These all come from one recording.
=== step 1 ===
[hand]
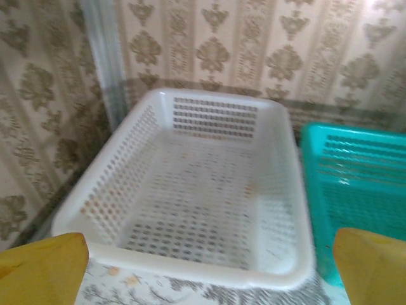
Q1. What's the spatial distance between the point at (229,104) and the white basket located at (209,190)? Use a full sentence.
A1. The point at (229,104) and the white basket located at (209,190) sit about 174 millimetres from each other.

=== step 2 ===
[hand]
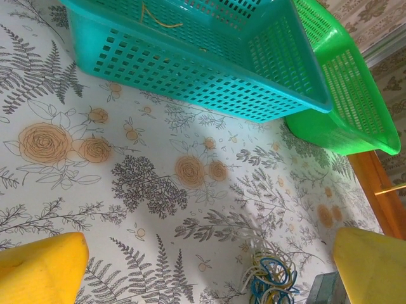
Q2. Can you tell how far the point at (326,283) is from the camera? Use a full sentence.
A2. The point at (326,283) appears at a camera distance of 193 millimetres.

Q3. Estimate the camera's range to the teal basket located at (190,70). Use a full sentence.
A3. From the look of it, the teal basket located at (190,70) is 250 millimetres from the camera.

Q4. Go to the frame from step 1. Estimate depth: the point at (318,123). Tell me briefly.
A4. The depth of the point at (318,123) is 413 millimetres.

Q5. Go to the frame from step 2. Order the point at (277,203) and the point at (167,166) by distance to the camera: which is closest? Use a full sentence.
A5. Of the two, the point at (277,203) and the point at (167,166), the one nearest the camera is the point at (167,166).

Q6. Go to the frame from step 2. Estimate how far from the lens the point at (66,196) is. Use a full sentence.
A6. The distance between the lens and the point at (66,196) is 207 millimetres.

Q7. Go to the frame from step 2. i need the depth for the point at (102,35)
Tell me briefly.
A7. The depth of the point at (102,35) is 200 millimetres.

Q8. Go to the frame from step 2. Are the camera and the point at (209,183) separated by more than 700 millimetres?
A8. No.

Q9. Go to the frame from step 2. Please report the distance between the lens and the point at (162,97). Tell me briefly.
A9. The point at (162,97) is at a depth of 314 millimetres.

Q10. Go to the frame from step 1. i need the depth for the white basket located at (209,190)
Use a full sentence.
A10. The white basket located at (209,190) appears at a camera distance of 422 millimetres.

